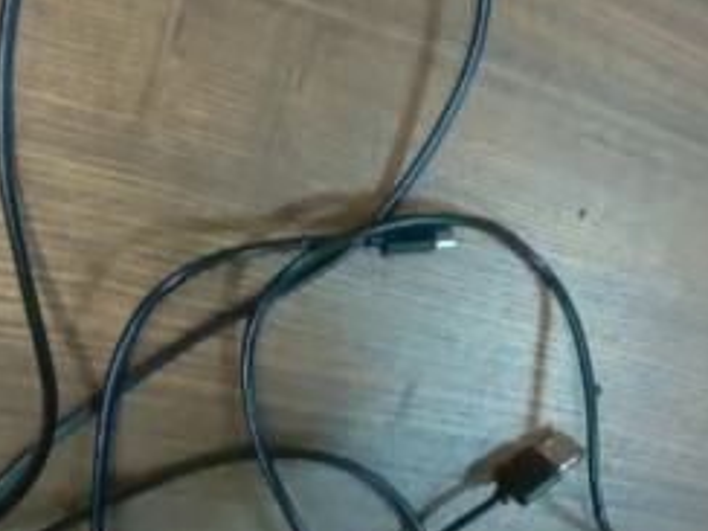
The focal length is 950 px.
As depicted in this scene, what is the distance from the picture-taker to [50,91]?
21.9cm

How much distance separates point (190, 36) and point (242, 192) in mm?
42

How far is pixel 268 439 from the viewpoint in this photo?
0.27 meters

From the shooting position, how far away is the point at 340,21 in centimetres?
25.3

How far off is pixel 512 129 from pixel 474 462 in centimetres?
10.6

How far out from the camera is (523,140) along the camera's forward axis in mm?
291

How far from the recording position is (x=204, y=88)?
0.781ft

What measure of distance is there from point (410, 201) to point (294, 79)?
51 millimetres

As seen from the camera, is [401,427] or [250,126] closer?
[250,126]

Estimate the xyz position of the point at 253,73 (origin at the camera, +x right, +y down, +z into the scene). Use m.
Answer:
(-0.026, -0.049, 0.243)

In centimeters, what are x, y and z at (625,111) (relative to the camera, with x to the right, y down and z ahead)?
(8.4, -4.8, 30.8)

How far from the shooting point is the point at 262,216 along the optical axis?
0.25 m

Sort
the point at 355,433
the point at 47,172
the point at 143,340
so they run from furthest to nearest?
1. the point at 355,433
2. the point at 143,340
3. the point at 47,172

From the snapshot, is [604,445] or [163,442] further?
[604,445]

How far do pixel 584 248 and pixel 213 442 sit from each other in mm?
136

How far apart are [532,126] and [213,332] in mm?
116

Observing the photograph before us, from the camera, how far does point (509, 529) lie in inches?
12.58

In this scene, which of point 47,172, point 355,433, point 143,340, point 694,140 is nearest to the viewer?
point 47,172

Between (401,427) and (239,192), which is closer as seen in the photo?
(239,192)

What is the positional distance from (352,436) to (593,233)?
0.338ft

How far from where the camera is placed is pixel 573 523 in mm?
335

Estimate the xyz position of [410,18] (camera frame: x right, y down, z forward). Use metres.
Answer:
(0.015, -0.067, 0.264)

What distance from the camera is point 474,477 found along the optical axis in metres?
0.31
